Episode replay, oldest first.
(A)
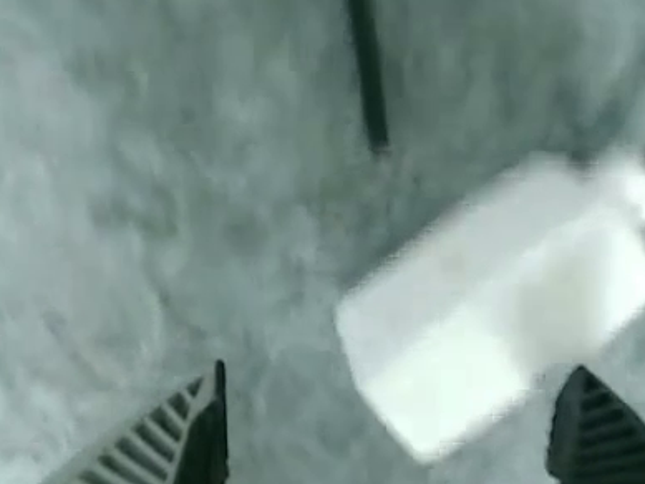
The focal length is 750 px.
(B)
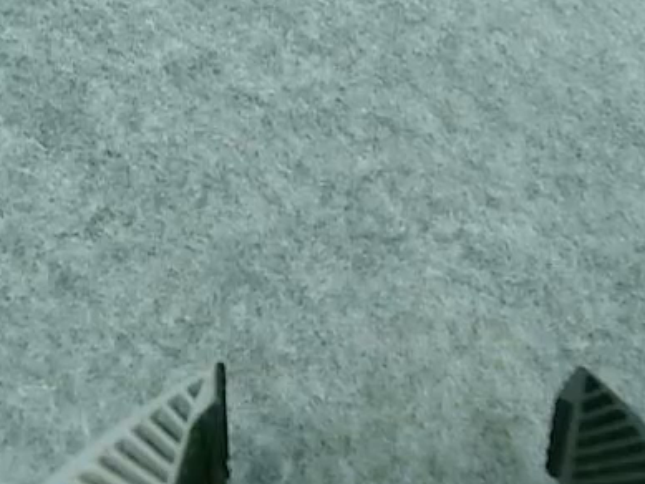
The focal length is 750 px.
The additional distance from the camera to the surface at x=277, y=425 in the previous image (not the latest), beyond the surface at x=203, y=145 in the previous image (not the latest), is 3 centimetres.
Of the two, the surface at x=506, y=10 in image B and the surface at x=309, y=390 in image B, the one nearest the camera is the surface at x=309, y=390 in image B.
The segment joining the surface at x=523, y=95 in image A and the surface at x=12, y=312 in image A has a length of 11 centimetres.
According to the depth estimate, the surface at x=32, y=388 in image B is 17 centimetres from the camera.
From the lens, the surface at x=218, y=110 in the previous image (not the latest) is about 13 centimetres away.
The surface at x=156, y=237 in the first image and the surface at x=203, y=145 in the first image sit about 2 centimetres from each other.
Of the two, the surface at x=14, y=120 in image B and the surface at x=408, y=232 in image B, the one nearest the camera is the surface at x=14, y=120 in image B.
